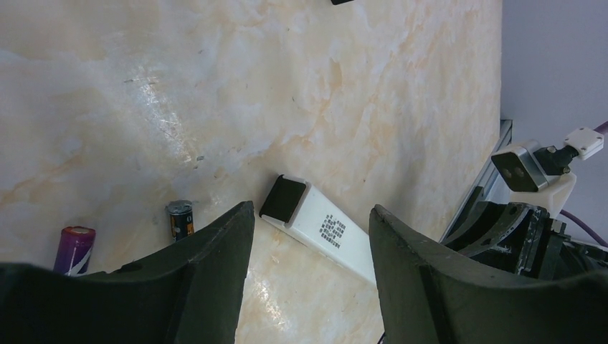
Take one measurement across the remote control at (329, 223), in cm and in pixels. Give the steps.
True span ≈ 2.9 cm
Edges: (315, 248), (339, 208)
Apparent span = √((339 − 315)² + (248 − 208)²) = 47 px
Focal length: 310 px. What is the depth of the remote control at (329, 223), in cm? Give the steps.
Distance = focal length × true span ÷ apparent span = 310 × 2.9 ÷ 47 = 19.1 cm
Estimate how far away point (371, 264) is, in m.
0.24
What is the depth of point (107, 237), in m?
0.12
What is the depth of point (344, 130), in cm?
23.0
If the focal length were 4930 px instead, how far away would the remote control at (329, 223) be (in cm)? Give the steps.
Distance = focal length × true span ÷ apparent span = 4930 × 2.9 ÷ 47 = 304.2 cm
